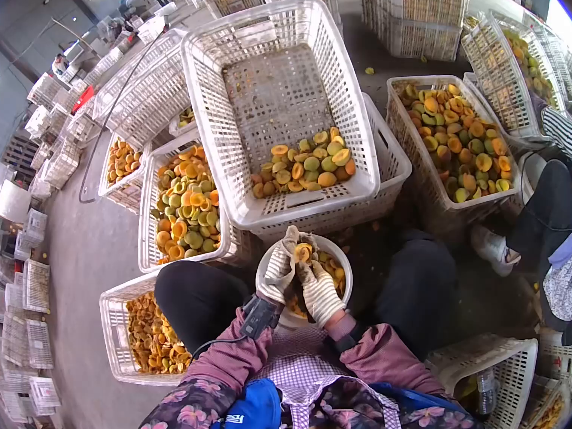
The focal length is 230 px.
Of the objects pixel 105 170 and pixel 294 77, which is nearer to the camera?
pixel 294 77

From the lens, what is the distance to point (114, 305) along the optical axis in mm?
694

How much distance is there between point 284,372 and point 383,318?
0.201 metres

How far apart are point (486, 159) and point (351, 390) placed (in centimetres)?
69.6

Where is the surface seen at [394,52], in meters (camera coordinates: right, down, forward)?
(0.673, -0.998, 1.039)

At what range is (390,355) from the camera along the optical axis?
0.967 ft

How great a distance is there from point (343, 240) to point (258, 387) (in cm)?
60.9

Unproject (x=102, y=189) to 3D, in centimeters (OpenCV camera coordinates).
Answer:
(-91.2, -13.2, 88.0)

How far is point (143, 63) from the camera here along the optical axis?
78.9 cm

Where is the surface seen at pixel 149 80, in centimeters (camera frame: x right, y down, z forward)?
(-51.7, -52.1, 66.2)

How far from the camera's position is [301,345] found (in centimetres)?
38.9

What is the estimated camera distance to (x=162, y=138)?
0.988 m

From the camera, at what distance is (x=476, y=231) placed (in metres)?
0.614

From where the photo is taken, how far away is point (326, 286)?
0.379m

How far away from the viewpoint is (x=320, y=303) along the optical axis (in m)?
0.359

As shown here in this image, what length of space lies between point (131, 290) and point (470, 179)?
45.48 inches

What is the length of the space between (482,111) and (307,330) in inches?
35.33

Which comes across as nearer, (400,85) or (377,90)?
(400,85)

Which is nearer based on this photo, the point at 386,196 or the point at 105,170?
the point at 386,196

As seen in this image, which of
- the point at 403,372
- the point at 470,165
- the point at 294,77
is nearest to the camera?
the point at 403,372

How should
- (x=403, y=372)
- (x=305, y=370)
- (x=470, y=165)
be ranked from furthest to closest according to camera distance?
1. (x=470, y=165)
2. (x=305, y=370)
3. (x=403, y=372)

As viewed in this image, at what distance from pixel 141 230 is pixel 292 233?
595 mm

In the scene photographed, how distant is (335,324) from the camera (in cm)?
34.4
